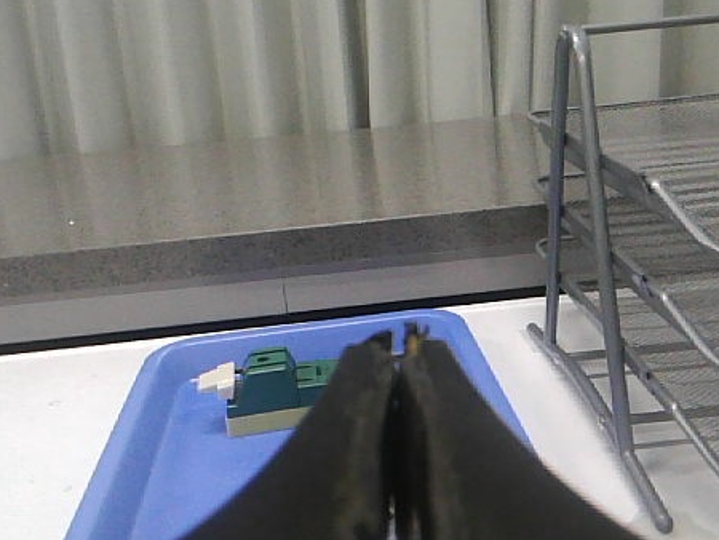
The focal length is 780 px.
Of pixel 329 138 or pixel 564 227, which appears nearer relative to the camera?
pixel 564 227

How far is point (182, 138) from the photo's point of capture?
1.284 meters

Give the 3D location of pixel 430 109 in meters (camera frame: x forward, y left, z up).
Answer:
(1.295, -0.119, 0.269)

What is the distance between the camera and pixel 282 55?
4.178 ft

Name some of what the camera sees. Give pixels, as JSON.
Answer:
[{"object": "grey ledge", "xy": [168, 208]}]

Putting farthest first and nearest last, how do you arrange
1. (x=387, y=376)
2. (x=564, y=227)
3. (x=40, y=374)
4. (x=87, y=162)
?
(x=87, y=162), (x=40, y=374), (x=564, y=227), (x=387, y=376)

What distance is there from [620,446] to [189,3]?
102.1cm

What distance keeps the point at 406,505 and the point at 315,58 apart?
123.6 centimetres

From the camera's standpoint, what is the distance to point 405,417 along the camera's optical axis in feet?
0.355

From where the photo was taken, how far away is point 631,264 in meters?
0.452

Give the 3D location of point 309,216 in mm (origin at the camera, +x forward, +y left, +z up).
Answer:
(774, 50, 53)

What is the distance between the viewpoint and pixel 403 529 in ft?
0.331

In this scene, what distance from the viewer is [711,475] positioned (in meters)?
0.474

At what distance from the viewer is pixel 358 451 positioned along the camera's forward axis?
0.290ft

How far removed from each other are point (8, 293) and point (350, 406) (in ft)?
2.391

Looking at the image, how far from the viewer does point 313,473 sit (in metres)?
0.084

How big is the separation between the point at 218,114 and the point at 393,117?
0.296m

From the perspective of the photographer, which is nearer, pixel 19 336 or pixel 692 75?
pixel 19 336
